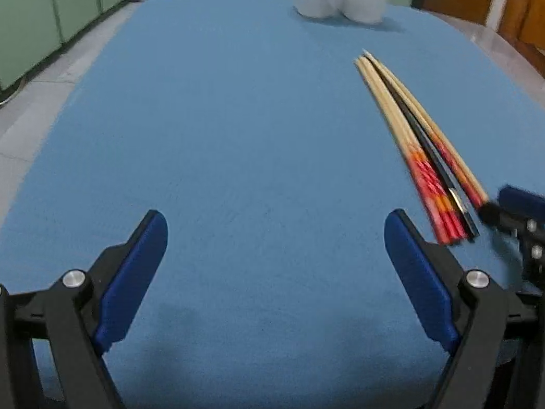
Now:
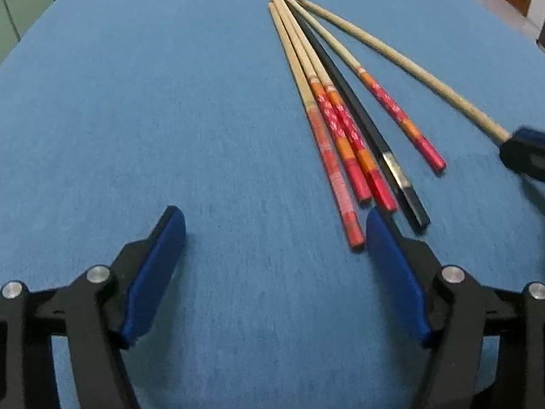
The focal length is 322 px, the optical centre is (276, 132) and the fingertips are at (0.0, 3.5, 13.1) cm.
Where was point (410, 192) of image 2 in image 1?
[464, 214]
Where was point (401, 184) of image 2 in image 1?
[459, 209]
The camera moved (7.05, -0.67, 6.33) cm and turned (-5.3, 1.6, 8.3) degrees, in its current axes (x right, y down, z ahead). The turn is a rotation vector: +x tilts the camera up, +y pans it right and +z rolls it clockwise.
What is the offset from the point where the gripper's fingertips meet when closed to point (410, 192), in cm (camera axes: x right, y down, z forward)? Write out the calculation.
Match in image 1: (464, 214)
Lens distortion: too large to triangulate
Estimated depth ≈ 13.0 cm
Right of the camera ≈ 5.8 cm
Down from the camera ≈ 2.6 cm
Offset = (right, down, depth) − fingertips = (5.8, 2.6, 13.0) − (0.0, 3.5, 13.1) = (5.8, -0.9, -0.1) cm
Is that point where the fingertips would close? no
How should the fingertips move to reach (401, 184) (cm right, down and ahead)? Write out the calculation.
Match in image 1: (459, 209)
Lens distortion: too large to triangulate
Estimated depth ≈ 13.3 cm
Right of the camera ≈ 5.5 cm
Down from the camera ≈ 2.3 cm
Offset = (right, down, depth) − fingertips = (5.5, 2.3, 13.3) − (0.0, 3.5, 13.1) = (5.5, -1.2, 0.2) cm
Is that point where the fingertips would close? no
